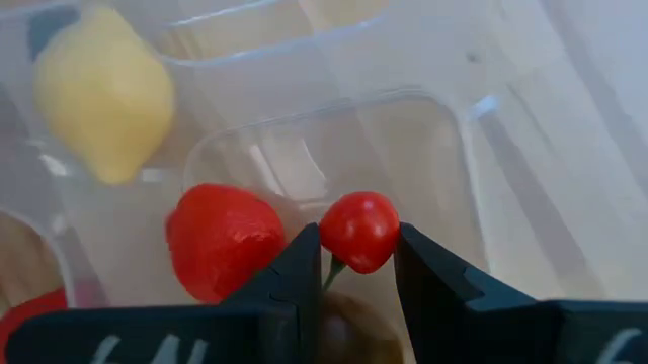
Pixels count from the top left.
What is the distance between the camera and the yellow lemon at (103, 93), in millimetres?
106
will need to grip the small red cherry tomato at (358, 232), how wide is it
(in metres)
0.023
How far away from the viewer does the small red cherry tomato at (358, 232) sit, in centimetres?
9.5
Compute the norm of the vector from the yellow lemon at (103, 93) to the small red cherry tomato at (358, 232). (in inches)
3.7
